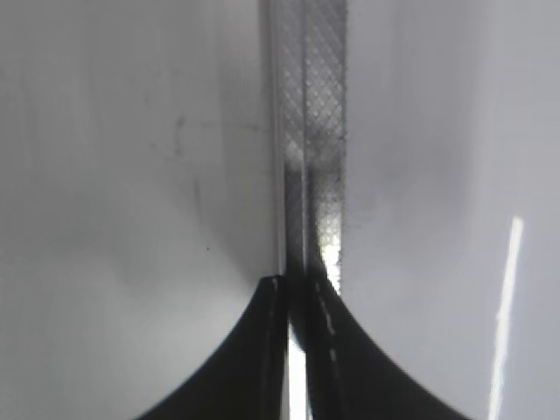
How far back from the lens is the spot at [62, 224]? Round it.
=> It's roughly 11cm from the lens.
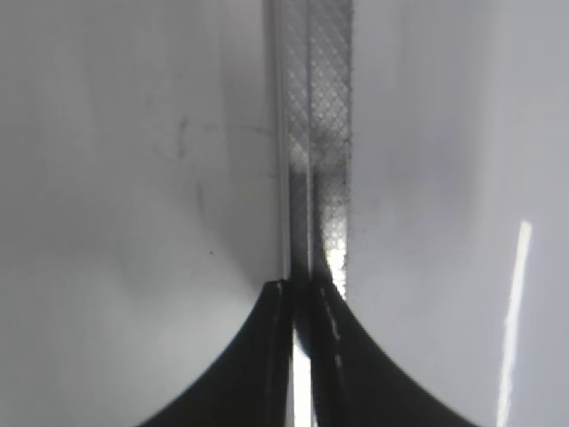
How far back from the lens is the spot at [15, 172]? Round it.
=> It's roughly 11cm from the lens.
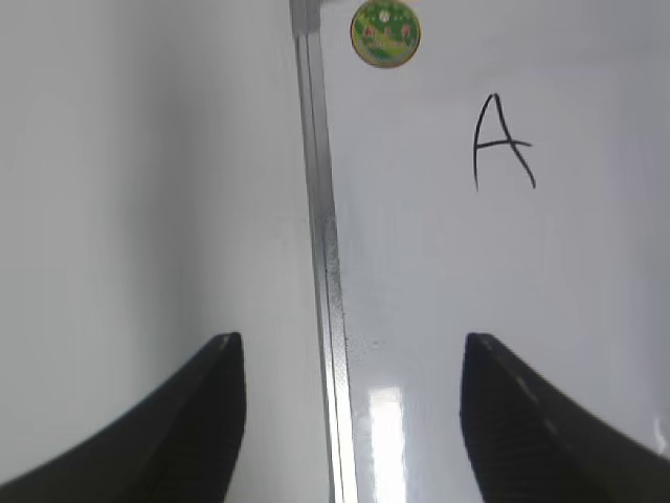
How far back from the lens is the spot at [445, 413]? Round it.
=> It's roughly 39cm from the lens.
